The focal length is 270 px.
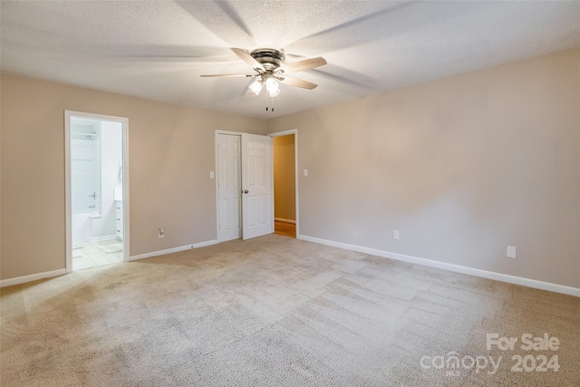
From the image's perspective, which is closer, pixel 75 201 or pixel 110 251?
pixel 110 251

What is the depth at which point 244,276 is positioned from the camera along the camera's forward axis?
3.30 m

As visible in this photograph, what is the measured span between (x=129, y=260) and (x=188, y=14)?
345 centimetres

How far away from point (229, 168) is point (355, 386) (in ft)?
13.9

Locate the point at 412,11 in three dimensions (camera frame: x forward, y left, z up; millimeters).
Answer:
(1979, -903, 1340)

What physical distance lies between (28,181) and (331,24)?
3.82 meters

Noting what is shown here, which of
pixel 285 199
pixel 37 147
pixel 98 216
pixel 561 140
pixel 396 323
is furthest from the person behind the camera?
pixel 285 199

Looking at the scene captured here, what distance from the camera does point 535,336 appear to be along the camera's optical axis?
2.04m

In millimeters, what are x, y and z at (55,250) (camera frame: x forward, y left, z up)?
(3432, 2989, -728)

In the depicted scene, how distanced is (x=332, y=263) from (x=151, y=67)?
128 inches

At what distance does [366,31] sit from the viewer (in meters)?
2.24

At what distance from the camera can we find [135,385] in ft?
5.25

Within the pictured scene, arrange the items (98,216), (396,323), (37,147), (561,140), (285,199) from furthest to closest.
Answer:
(285,199), (98,216), (37,147), (561,140), (396,323)

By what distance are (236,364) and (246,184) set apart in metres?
3.75

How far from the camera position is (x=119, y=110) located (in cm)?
385

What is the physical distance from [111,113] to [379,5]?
3.66 metres

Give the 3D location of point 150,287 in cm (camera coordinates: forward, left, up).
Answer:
(302, 156, -106)

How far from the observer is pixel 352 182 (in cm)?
436

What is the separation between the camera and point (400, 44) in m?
2.48

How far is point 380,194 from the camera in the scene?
404 cm

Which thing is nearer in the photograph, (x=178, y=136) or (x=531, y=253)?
(x=531, y=253)

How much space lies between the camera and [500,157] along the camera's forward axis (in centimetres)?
302
